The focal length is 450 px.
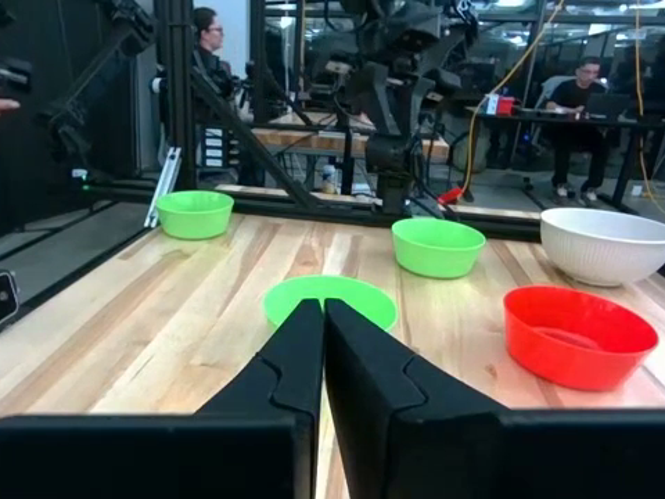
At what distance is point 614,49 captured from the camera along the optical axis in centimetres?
340.4

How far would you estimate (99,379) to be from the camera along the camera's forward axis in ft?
1.178

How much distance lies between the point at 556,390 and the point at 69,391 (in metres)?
0.397

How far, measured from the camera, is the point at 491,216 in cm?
77.1

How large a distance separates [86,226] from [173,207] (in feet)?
0.582

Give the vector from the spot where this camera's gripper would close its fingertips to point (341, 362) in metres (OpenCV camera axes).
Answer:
(0.001, 0.002, -0.024)

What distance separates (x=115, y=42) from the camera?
76.7cm

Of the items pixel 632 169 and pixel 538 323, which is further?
pixel 632 169

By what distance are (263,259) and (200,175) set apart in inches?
12.38

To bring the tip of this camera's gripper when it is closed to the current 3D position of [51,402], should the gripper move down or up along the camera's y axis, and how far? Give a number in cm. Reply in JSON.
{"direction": "down", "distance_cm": 10.1}

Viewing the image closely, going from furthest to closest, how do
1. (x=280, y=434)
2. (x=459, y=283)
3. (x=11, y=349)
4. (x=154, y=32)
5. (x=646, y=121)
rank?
(x=646, y=121) → (x=154, y=32) → (x=459, y=283) → (x=11, y=349) → (x=280, y=434)

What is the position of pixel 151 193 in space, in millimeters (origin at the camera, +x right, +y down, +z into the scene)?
(-334, -104, 800)

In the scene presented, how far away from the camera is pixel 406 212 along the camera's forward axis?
0.758 metres

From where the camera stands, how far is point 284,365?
71 mm

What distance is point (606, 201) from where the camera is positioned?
3.542 metres

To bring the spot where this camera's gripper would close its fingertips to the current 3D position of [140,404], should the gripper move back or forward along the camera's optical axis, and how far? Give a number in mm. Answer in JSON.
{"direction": "forward", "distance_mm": 228}

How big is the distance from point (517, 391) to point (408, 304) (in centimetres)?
16.0

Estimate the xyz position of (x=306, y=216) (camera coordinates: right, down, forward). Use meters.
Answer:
(-0.047, -0.057, 0.788)

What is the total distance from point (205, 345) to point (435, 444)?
0.392 metres

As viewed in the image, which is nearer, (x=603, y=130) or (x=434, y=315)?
(x=434, y=315)

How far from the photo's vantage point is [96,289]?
503 mm

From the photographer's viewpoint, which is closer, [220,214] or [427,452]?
[427,452]

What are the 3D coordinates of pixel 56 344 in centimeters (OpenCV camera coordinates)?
(-26.0, 8.9, 39.8)

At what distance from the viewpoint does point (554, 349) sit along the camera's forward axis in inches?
14.89

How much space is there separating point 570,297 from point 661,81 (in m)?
3.841

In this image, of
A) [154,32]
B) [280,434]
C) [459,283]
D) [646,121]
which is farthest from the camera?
[646,121]

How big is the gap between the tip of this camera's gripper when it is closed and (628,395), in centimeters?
37.6
